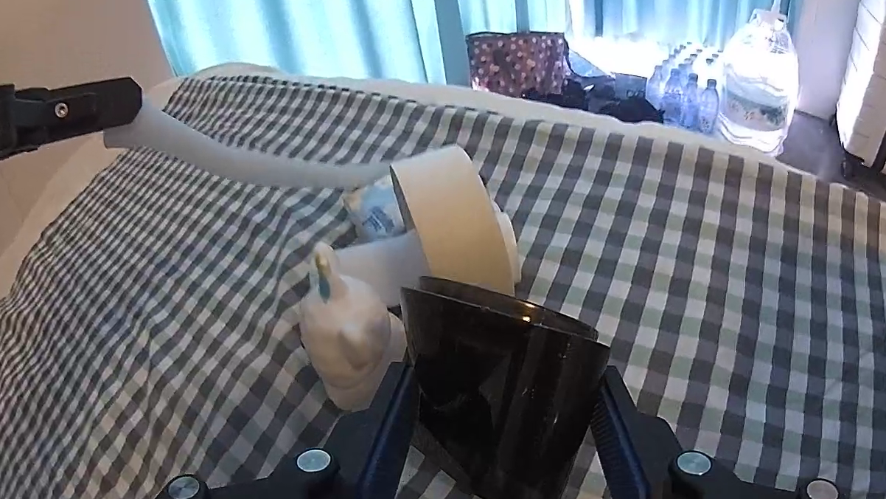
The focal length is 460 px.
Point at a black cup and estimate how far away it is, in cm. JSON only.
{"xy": [510, 373], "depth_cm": 10.1}
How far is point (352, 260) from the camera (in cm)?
17.9
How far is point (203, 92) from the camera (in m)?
0.422
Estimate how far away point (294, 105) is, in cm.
36.5
